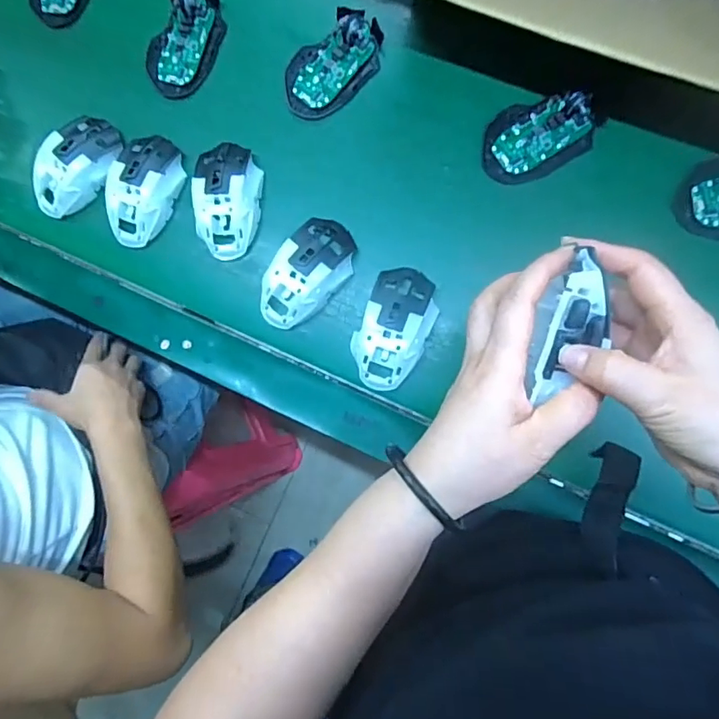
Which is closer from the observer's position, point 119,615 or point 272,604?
point 272,604

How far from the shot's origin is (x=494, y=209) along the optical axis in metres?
0.518

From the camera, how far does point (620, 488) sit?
0.386m

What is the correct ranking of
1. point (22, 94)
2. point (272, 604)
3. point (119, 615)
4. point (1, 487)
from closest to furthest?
point (272, 604), point (119, 615), point (1, 487), point (22, 94)

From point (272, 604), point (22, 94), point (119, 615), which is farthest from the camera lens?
point (22, 94)

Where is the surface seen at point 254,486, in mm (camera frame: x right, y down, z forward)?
(-234, 282, 1186)

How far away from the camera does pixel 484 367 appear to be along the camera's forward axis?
28.3cm

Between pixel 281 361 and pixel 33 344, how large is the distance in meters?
0.329

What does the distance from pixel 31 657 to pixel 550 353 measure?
45.2 centimetres

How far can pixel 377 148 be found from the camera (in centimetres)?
53.4

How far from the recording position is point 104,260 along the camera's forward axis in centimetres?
56.0

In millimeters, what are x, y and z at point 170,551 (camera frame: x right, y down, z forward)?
(-191, 193, 535)

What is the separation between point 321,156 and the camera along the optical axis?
1.767 feet

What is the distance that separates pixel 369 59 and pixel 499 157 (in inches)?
6.65

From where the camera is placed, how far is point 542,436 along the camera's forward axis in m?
0.272

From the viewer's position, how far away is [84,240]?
56.6 centimetres

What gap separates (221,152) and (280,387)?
24.7cm

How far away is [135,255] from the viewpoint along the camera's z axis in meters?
0.556

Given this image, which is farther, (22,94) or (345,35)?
(22,94)

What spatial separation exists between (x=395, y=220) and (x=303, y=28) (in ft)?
0.735

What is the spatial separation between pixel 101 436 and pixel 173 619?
0.651 feet

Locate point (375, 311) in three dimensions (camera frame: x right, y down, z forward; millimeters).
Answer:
(14, -45, 491)
